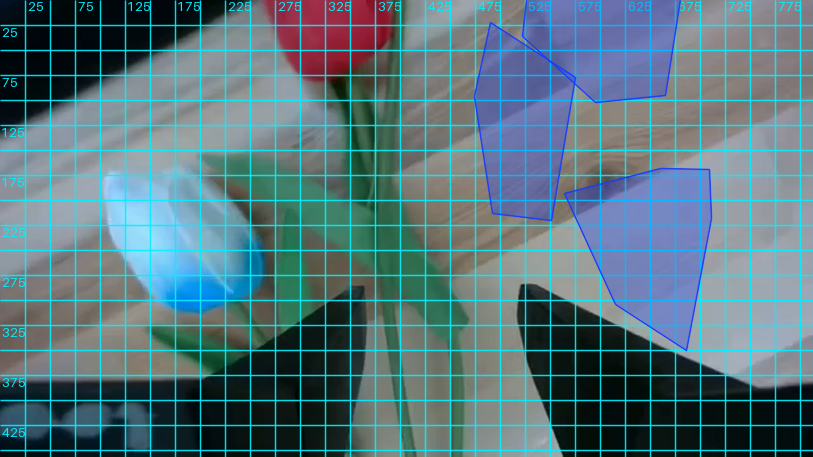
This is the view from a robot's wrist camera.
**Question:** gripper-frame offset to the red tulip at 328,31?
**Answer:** Left: 33 millimeters, up: 69 millimeters, forward: 30 millimeters

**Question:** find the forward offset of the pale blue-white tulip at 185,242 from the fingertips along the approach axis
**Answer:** 10 millimeters

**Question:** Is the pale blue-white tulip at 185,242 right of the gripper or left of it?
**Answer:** Left

